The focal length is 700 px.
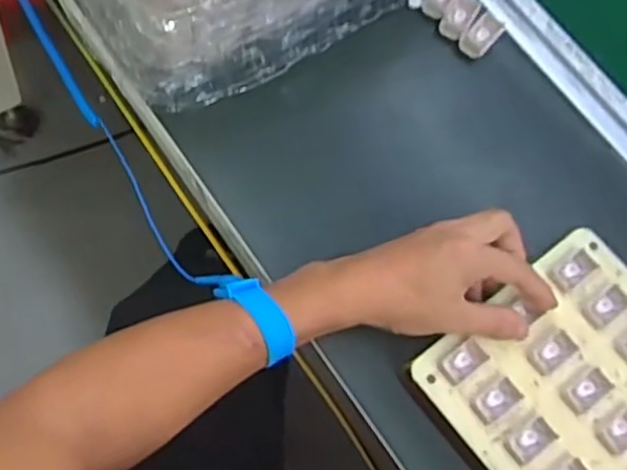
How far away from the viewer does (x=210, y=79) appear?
54.7 centimetres

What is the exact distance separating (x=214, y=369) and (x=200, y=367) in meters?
0.011

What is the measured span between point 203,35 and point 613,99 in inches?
13.84

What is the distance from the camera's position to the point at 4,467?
32.8cm

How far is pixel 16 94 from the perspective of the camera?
111.5 centimetres

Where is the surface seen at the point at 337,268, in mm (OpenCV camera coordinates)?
(11, 23, 503)

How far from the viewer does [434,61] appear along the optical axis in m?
0.646

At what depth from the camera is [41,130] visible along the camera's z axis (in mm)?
1239

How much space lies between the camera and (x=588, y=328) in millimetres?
556

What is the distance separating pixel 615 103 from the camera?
0.645 metres

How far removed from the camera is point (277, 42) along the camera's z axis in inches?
21.73

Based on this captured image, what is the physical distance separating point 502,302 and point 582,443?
0.104 m

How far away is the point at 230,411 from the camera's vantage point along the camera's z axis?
22.24 inches

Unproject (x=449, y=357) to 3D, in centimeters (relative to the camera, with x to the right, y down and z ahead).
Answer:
(8.7, 8.5, 52.9)

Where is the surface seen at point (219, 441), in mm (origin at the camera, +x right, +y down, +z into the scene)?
(-77, 161, 548)
